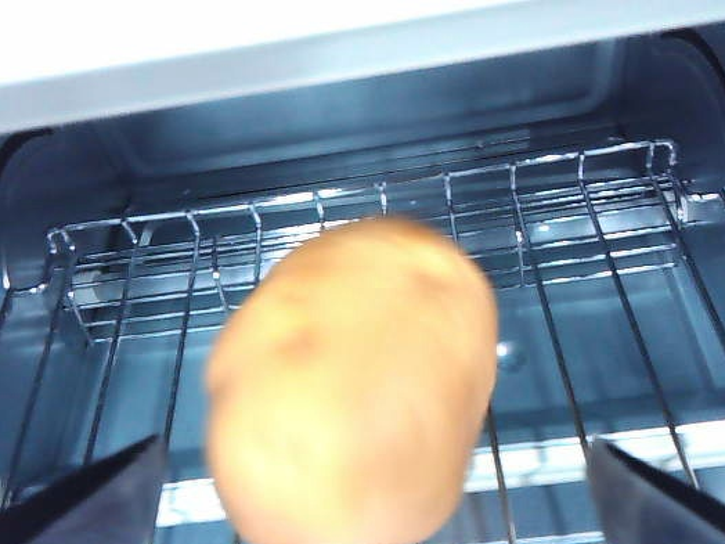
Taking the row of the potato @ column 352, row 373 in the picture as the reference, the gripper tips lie below it.
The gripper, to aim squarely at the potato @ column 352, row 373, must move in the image up.
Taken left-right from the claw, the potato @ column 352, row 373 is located 0.7 centimetres left.
